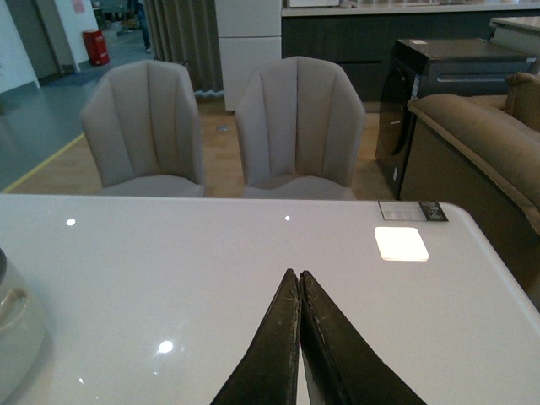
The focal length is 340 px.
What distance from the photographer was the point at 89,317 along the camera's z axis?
511 millimetres

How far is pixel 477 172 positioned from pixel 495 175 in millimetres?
147

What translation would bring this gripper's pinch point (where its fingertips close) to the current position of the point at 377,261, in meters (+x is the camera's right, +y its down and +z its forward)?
(0.190, 0.078, 0.518)

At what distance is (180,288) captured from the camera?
1.850 feet

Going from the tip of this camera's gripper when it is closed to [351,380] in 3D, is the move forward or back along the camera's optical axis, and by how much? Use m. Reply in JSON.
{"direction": "back", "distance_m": 0.039}

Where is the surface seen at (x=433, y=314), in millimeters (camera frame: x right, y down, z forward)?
(254, 168, 521)

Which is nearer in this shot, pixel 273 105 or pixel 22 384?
pixel 22 384

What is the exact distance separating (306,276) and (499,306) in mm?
582

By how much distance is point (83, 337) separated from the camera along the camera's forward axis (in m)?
0.480

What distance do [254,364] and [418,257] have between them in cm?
63.2

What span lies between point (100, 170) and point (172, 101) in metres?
0.417

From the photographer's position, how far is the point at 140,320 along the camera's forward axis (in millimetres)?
506

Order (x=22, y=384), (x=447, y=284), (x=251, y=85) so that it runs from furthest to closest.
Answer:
(x=251, y=85), (x=447, y=284), (x=22, y=384)

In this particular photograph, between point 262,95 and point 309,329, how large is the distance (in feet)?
3.892

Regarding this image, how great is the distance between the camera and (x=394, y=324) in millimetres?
505

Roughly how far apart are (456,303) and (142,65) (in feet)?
4.043

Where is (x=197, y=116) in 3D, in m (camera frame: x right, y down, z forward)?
(-0.273, -0.338, 1.251)

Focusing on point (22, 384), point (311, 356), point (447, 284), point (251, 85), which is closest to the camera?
point (311, 356)

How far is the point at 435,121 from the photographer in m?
1.514

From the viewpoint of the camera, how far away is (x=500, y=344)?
18.75 inches

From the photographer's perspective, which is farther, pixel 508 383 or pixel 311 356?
pixel 508 383

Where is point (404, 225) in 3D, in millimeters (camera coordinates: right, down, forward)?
(283, 40, 707)

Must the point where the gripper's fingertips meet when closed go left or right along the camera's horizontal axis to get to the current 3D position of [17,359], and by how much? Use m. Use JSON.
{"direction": "left", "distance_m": 0.306}

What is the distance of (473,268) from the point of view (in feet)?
1.977

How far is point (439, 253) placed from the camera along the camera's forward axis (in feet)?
2.084

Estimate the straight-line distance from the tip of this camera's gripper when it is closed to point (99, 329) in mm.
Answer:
497
